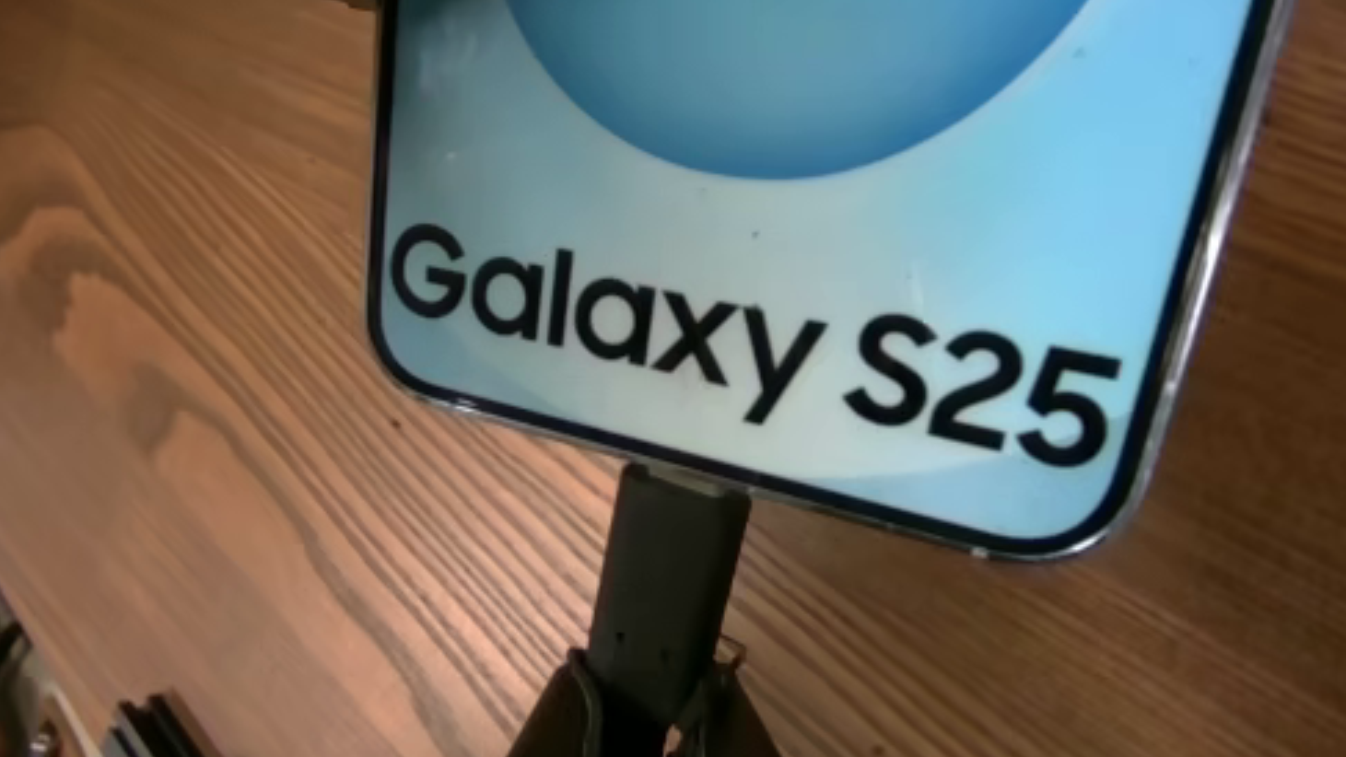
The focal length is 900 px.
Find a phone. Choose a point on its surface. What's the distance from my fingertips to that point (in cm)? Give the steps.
Where the fingertips would meet: pixel (647, 705), depth ≈ 9.5 cm
Phone: pixel (813, 131), depth ≈ 6.9 cm
Forward = object depth - fingertip depth = 6.9 - 9.5 = -2.6 cm
Right of the fingertips ≈ 1.3 cm
Down from the fingertips ≈ -5.4 cm
Distance = sqrt(forward^2 + right^2 + down^2) = sqrt((-2.6)^2 + 1.3^2 + (-5.4)^2) = 6.1 cm
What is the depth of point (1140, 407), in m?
0.063
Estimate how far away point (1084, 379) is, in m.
0.064
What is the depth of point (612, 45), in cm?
7.3
